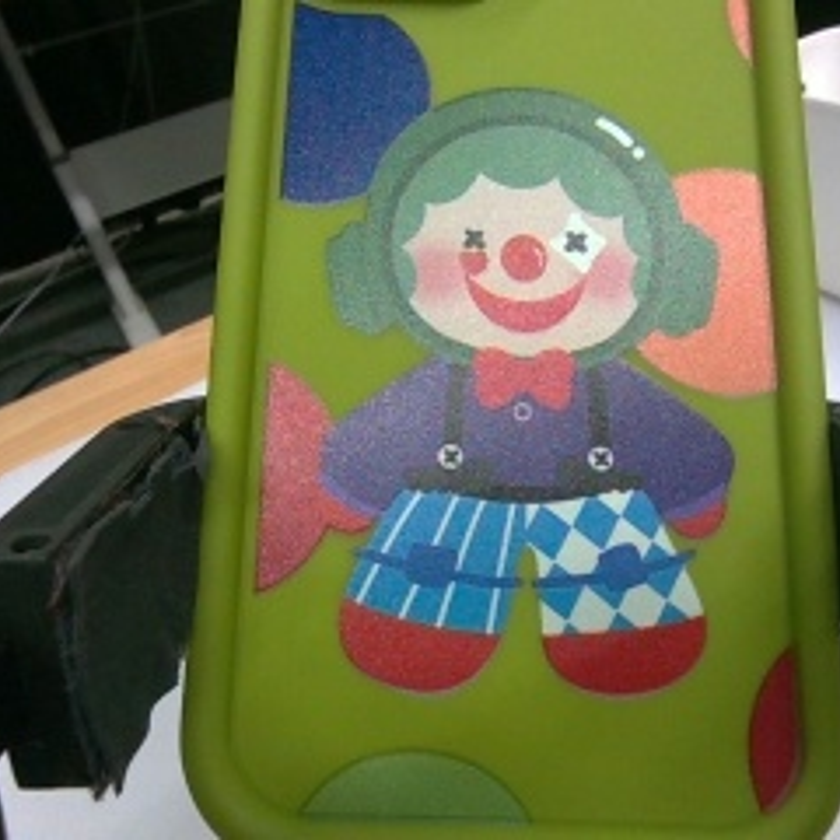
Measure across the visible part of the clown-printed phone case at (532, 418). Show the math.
Real span ≈ 6.7 cm
Edges: (211, 418), (820, 418)
Apparent span = 820 - 211 = 609 px
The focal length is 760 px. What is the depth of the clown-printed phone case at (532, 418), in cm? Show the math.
Distance from the camera = focal length * real span / apparent span = 760 * 6.7 / 609 = 8.4 cm
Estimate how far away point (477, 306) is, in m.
0.087
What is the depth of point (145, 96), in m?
1.816
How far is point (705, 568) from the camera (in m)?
0.081
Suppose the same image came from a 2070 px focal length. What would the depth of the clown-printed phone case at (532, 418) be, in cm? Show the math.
Distance from the camera = focal length * real span / apparent span = 2070 * 6.7 / 609 = 22.8 cm
